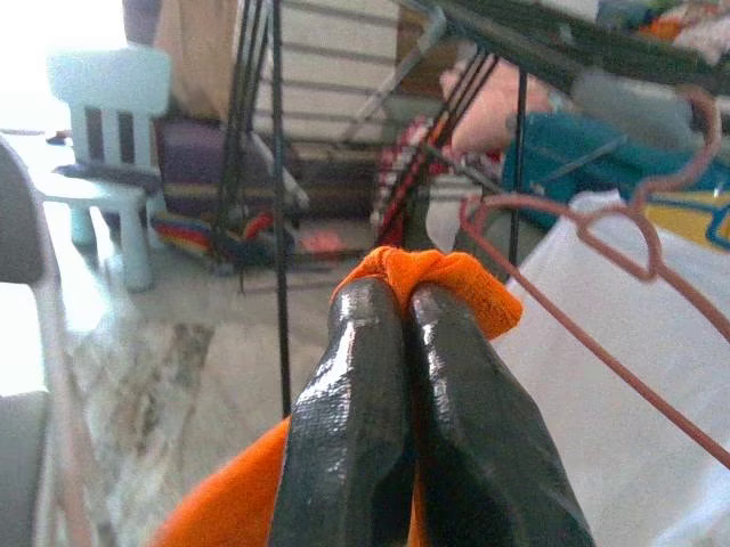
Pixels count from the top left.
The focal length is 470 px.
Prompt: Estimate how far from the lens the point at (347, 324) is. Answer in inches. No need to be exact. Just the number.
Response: 3

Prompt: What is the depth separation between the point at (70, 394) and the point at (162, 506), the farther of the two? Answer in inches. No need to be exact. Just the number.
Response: 14

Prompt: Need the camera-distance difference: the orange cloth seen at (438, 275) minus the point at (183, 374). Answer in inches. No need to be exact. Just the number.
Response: -38

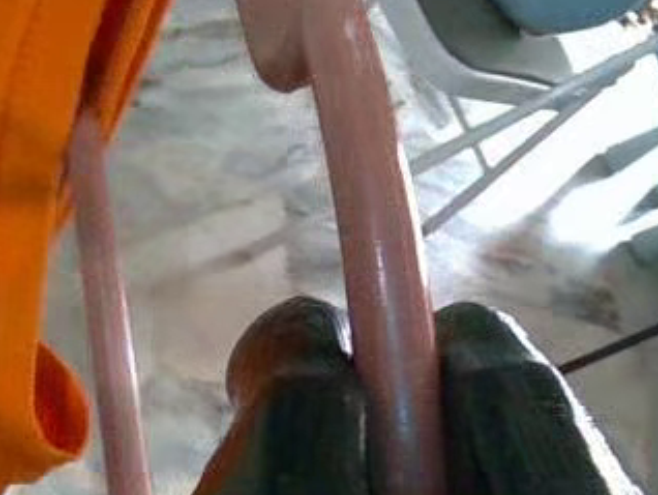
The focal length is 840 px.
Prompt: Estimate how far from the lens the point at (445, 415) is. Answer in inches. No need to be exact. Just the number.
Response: 3

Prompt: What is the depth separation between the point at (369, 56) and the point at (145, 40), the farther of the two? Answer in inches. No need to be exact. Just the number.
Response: 5

